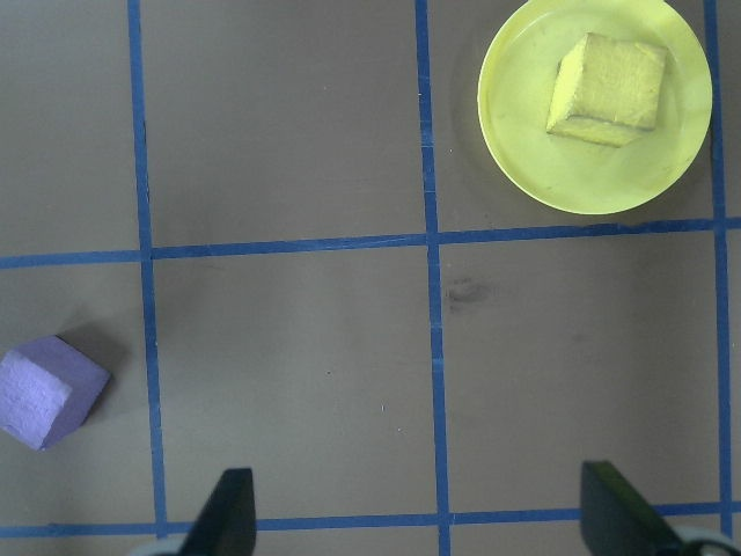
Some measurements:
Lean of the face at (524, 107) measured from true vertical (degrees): 88 degrees
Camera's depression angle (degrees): 86 degrees
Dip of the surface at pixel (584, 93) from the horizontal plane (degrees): 1 degree
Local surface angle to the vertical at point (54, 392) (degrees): 87 degrees
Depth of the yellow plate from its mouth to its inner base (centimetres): 1.3cm
